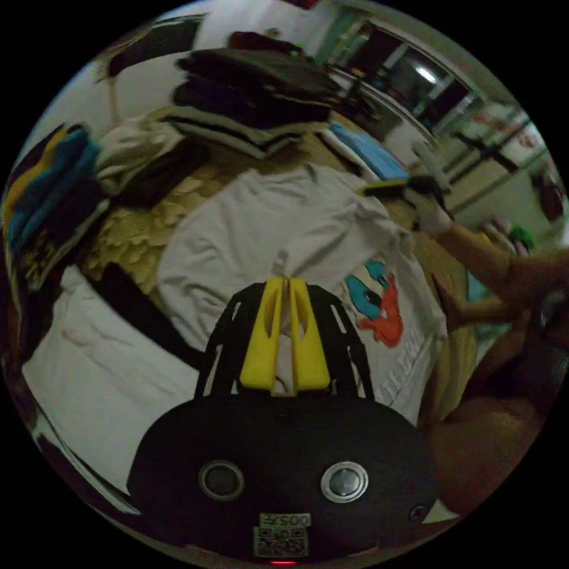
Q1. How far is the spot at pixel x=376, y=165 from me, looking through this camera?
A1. Approximately 44.9 cm

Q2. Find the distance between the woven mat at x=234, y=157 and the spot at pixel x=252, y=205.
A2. Approximately 20.4 cm

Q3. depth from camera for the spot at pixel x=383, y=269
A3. Approximately 39.3 cm

